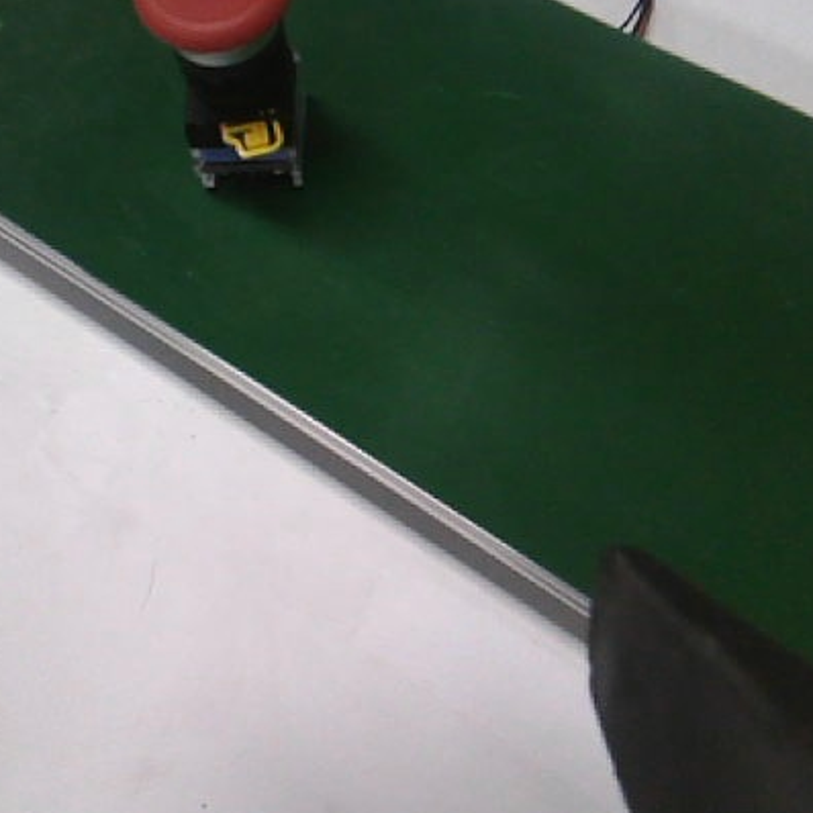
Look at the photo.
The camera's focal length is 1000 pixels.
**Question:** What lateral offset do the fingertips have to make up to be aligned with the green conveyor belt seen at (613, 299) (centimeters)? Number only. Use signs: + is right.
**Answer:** 8.6

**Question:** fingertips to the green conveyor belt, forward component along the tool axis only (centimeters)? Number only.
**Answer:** 16.0

